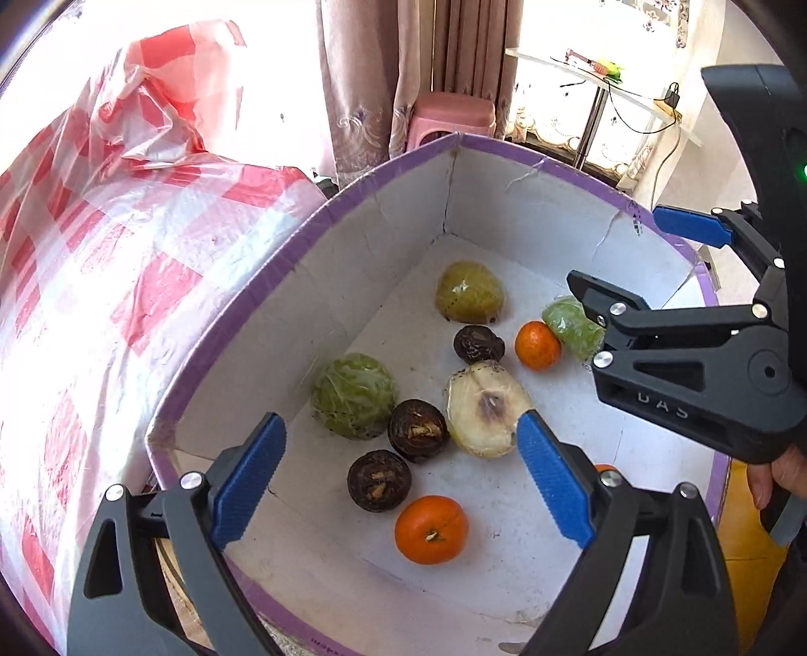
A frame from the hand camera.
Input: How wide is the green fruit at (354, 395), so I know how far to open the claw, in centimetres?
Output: 5.3 centimetres
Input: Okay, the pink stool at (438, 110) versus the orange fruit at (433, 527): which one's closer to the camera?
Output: the orange fruit
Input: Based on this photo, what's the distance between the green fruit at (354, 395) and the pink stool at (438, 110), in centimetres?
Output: 99.0 centimetres
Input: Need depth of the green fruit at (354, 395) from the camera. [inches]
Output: 7.5 inches
